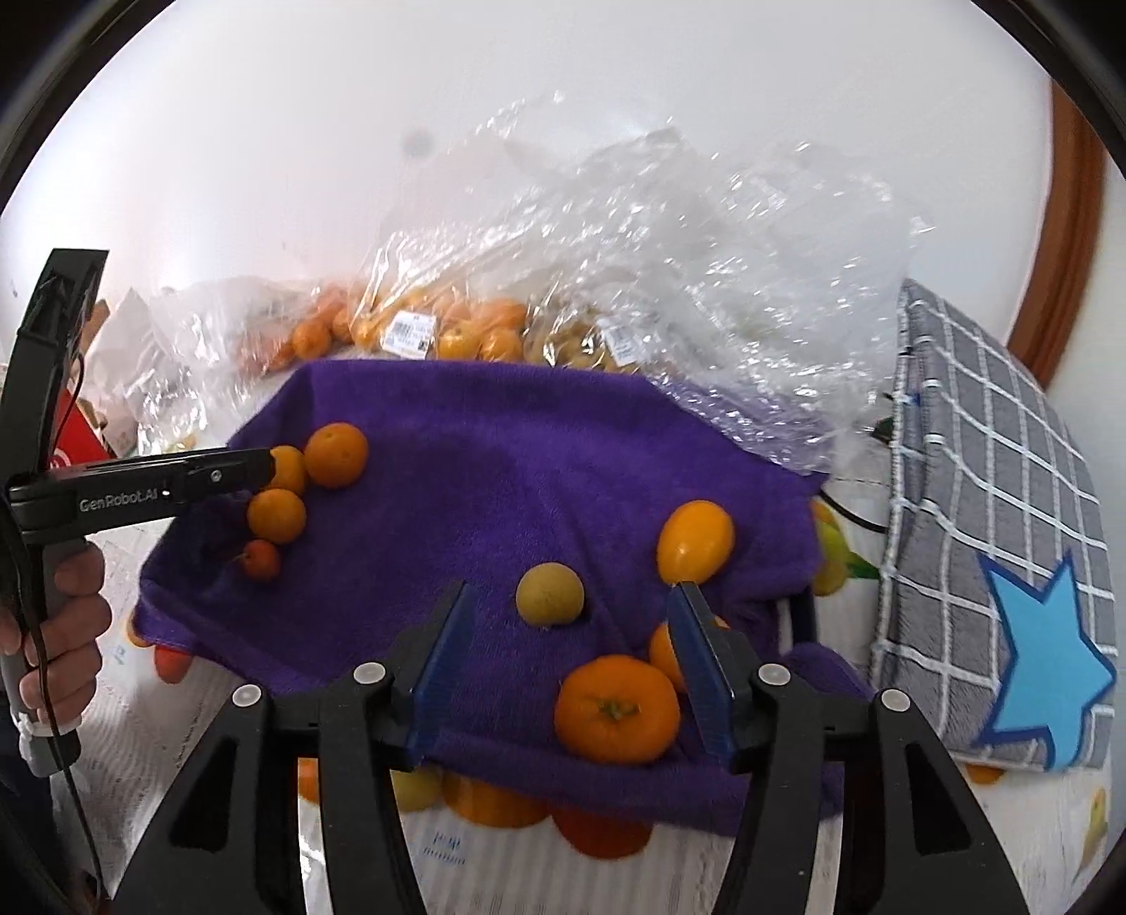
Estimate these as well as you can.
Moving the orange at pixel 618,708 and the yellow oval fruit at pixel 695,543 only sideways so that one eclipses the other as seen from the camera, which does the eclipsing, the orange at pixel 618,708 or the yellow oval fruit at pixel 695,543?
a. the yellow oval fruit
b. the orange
b. the orange
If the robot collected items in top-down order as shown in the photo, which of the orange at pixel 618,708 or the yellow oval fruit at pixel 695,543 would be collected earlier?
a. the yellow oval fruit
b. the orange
a. the yellow oval fruit
